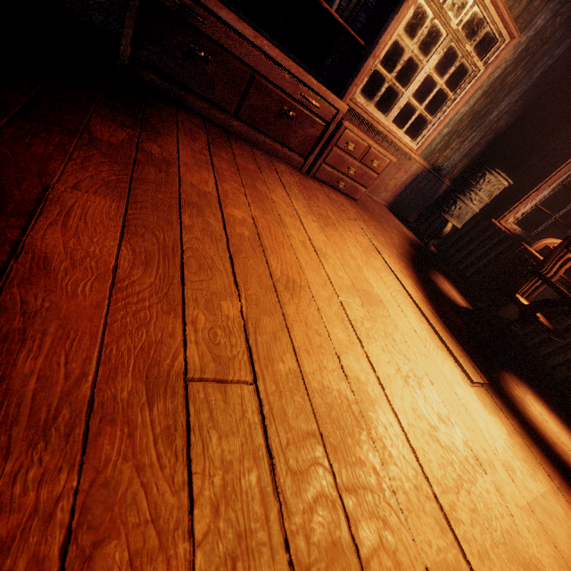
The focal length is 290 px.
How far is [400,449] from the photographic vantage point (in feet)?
3.91

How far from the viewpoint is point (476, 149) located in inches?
180

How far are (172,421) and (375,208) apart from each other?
165 inches

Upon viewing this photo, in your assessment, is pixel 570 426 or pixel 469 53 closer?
pixel 570 426

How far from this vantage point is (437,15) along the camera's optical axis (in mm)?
3135

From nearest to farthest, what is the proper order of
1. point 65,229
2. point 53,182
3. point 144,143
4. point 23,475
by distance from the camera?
point 23,475
point 65,229
point 53,182
point 144,143

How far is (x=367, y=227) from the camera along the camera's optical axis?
3273mm

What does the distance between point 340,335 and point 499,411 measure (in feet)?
4.56

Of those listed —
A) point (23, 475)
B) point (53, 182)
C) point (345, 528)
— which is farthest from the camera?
point (53, 182)

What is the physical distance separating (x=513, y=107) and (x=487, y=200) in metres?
1.48

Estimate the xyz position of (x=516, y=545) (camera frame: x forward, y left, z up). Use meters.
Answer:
(1.19, -0.96, -1.08)

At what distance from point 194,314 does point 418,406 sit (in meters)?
1.22

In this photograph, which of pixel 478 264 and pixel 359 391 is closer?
pixel 359 391

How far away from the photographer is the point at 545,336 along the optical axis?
139 inches

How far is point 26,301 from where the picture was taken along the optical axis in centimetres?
77

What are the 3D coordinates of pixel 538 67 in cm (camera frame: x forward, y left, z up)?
(385, -341, 294)

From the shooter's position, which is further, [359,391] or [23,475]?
[359,391]

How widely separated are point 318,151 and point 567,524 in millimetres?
3468

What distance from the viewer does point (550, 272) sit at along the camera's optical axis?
2773 millimetres

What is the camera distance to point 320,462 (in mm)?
948

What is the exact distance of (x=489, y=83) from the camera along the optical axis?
3834 mm

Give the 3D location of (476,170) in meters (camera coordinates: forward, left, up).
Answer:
(3.97, -2.66, 1.59)

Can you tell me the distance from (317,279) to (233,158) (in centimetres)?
137
